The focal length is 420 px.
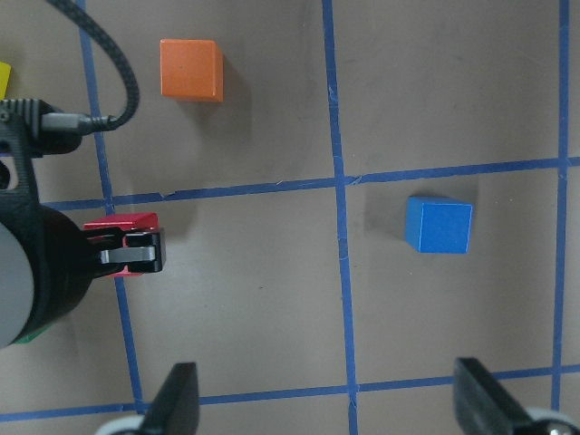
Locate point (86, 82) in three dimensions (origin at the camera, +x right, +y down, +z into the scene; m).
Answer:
(-0.208, -0.137, 0.425)

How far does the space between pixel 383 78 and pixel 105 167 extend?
0.988 ft

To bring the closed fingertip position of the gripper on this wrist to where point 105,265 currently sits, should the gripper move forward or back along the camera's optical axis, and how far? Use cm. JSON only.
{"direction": "forward", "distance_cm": 13.0}

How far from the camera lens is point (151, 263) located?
0.311m

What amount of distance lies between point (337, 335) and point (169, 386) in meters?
0.367

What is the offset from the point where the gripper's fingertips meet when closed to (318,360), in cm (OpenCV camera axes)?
(1.9, 10.5, 31.9)

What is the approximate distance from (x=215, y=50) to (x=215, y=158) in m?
0.109

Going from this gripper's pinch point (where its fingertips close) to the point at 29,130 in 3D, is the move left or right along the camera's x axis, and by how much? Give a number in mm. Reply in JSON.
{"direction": "left", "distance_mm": 168}

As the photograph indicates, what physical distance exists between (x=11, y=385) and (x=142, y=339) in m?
0.166

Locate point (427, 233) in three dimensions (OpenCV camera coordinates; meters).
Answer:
(0.130, 0.015, 0.404)

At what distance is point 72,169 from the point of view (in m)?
0.440

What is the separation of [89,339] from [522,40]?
0.559 meters

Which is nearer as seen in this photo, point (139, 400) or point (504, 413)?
point (504, 413)

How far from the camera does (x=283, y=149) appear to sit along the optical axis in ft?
1.438

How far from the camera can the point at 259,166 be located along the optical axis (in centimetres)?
44.1

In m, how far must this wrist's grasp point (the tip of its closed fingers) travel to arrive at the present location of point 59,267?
0.175

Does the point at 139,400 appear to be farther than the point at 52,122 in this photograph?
Yes

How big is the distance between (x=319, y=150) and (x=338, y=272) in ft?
0.437

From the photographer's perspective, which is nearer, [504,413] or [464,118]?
[504,413]

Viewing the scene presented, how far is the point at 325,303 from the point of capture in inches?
18.40

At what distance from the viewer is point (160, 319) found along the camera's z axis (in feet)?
1.539

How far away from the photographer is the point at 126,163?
1.442 feet

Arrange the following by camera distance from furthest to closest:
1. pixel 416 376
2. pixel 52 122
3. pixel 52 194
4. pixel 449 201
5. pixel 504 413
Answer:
pixel 416 376 → pixel 52 194 → pixel 449 201 → pixel 52 122 → pixel 504 413

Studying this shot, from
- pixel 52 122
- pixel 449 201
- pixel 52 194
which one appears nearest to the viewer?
pixel 52 122

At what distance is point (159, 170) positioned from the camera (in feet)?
1.448

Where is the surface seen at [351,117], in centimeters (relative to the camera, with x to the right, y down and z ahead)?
(6.1, -10.3, 43.4)

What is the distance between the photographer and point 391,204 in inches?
17.69
